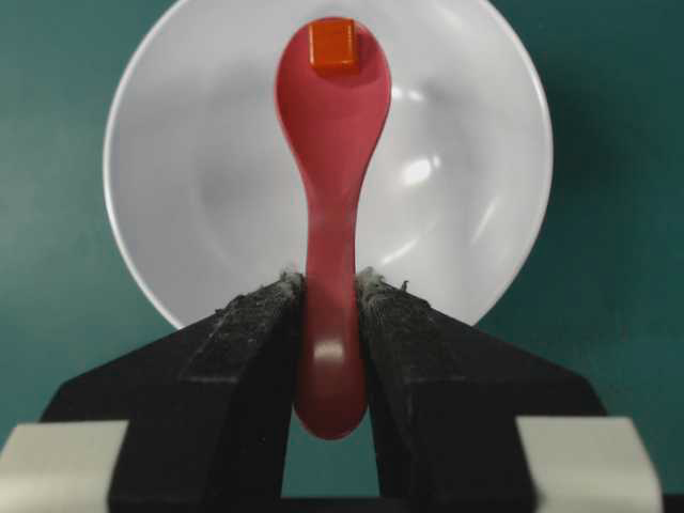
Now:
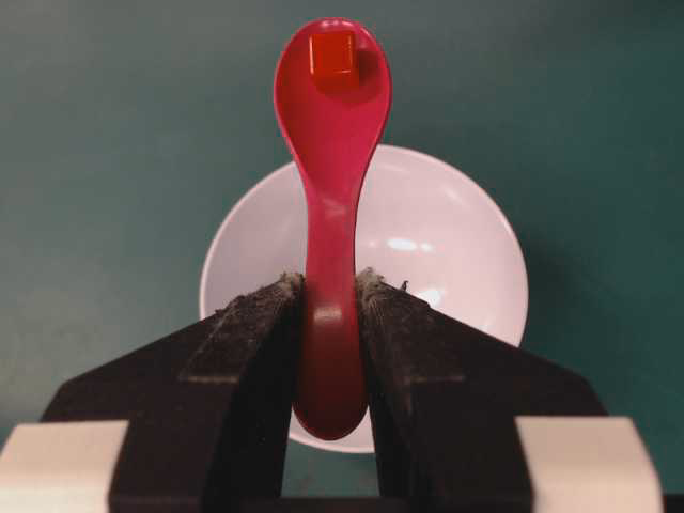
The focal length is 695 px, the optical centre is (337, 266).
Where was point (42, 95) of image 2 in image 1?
out of view
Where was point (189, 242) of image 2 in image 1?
[106, 77]
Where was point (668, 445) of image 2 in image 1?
out of view
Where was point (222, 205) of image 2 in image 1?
[147, 26]
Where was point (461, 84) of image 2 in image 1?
out of view
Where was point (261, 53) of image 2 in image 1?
out of view
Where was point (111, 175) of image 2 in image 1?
out of view
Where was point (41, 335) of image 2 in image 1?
out of view
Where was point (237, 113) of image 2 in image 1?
out of view
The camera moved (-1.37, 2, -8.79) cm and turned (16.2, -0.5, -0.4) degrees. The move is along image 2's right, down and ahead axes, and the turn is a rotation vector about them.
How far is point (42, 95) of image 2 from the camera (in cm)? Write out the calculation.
Same point in image 1: out of view, so can't triangulate
Depth by eye ≈ 47.8 cm
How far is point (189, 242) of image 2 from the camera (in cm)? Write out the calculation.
Same point in image 1: (106, 77)
Lens distortion: small
Corrected for the turn = (106, 77) rotated by (-16.2, 0.5, 0.4) degrees = (121, 277)
Parallax in x = 121 − 189 = -68 px
Pixels from centre = 121 − 337 = -216 px
Depth = (focal length × move right − pixels from centre × move ahead) ÷ parallax = (695 × (-1.37) − (-216) × (-8.79)) ÷ (-68) = (-952.15 − 1898.64) ÷ (-68) = -2850.79 ÷ (-68) = 41.9 cm
